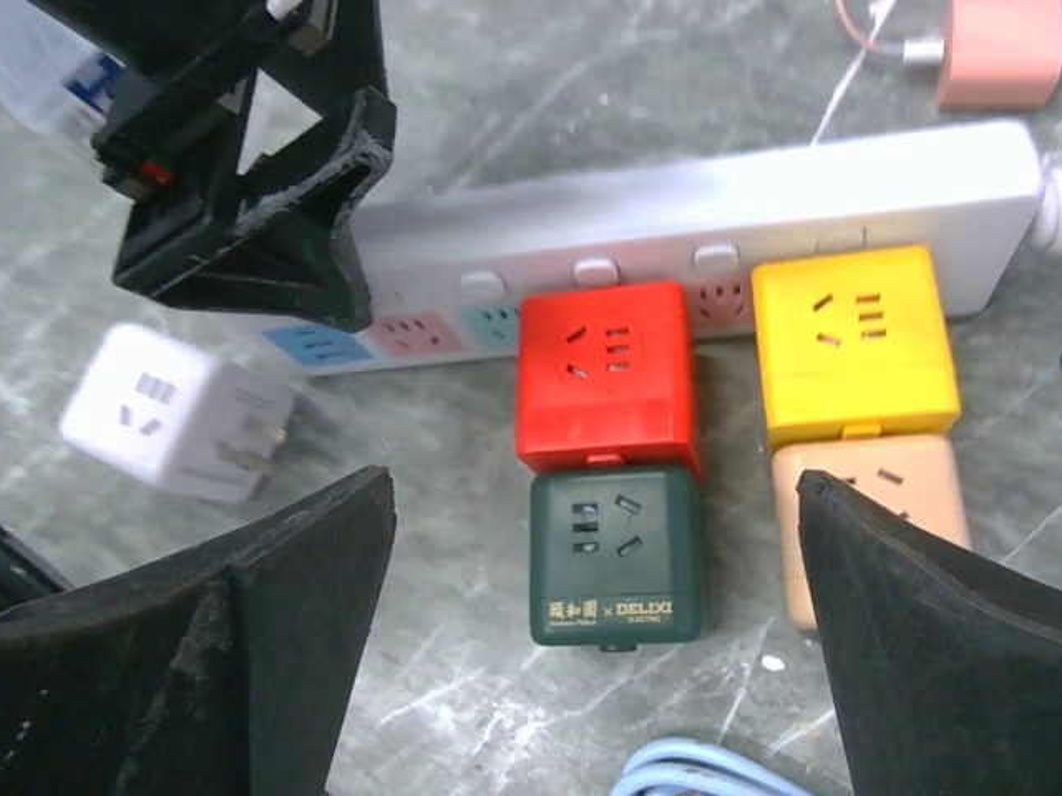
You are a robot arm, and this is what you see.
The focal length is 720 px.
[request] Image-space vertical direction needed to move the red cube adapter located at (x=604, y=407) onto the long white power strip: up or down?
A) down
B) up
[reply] B)
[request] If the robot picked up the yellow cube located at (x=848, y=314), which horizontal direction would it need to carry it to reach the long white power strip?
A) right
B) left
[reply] B)
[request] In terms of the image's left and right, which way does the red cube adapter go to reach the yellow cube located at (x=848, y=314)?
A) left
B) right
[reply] B)
